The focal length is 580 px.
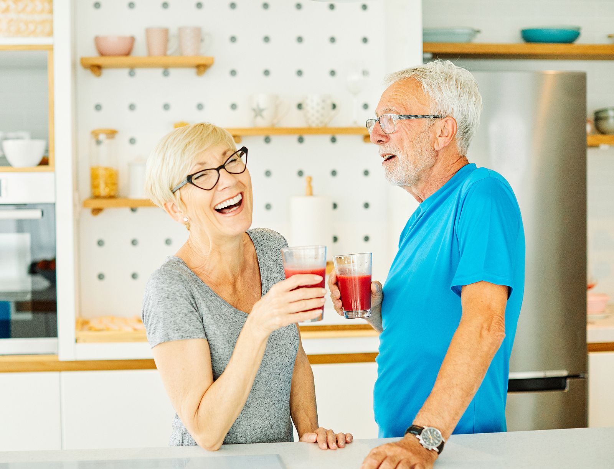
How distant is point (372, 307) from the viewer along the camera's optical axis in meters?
1.50

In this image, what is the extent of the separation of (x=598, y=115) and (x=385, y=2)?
51.2 inches

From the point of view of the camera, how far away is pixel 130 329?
2.71 m

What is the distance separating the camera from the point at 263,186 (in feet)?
10.1

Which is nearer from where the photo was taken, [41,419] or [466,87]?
[466,87]

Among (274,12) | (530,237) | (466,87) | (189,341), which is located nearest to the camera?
(189,341)

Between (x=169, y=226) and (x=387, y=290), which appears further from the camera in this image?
(x=169, y=226)

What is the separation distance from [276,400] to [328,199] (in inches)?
66.8

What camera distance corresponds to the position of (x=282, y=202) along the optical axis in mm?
3098

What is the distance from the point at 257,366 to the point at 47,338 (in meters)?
1.89

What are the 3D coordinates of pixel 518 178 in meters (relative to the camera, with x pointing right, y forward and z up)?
(0.92, 2.54, 0.25)

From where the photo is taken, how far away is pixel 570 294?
2568 mm

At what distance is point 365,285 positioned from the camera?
4.36ft

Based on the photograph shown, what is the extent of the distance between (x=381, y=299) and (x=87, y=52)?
7.36 ft

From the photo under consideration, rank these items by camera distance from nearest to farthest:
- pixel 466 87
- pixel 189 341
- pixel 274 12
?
pixel 189 341
pixel 466 87
pixel 274 12

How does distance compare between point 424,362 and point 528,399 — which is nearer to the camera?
point 424,362

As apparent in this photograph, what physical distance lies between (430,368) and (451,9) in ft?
8.66

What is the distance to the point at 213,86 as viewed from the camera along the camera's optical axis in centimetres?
304

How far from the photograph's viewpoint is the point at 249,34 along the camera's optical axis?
3.04 meters

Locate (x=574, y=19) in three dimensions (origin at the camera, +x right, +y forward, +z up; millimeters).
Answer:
(1559, 3404, 1254)

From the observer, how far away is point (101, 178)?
284cm

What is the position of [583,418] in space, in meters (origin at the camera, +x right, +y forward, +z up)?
(1.24, 2.62, -0.83)

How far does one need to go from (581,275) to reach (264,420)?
1840 millimetres
